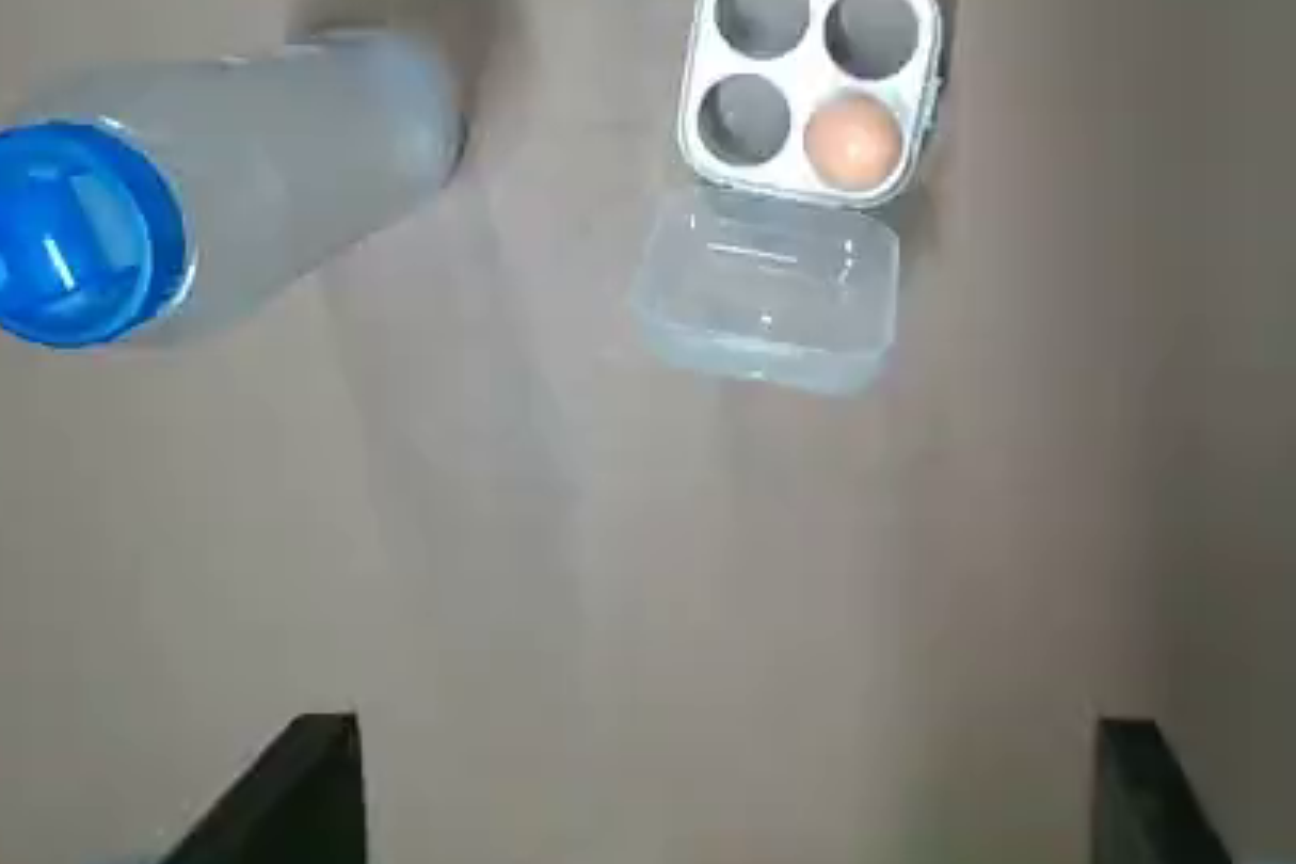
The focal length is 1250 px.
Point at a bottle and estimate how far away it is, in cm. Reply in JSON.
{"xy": [145, 203], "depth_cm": 34.6}
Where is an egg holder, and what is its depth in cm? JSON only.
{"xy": [801, 30], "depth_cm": 54.3}
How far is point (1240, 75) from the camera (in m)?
0.556
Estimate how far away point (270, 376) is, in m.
0.613
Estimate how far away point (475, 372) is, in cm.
60.9
